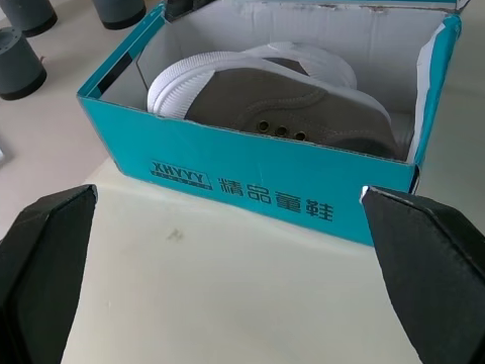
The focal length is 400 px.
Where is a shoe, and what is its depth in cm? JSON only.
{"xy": [243, 92], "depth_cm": 26.0}
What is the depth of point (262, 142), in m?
0.233
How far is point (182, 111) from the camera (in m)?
0.269
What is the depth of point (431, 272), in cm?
7.5
